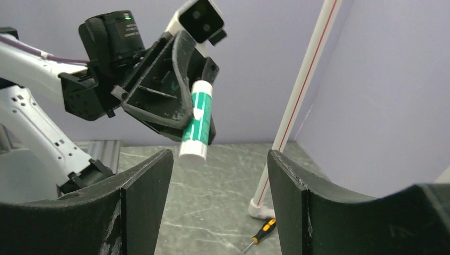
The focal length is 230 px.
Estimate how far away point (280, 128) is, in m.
0.481
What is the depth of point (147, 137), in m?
0.796
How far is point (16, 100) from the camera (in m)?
0.406
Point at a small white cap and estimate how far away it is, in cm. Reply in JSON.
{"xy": [192, 148], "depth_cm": 16.2}
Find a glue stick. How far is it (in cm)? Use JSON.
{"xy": [196, 133], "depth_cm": 17.0}
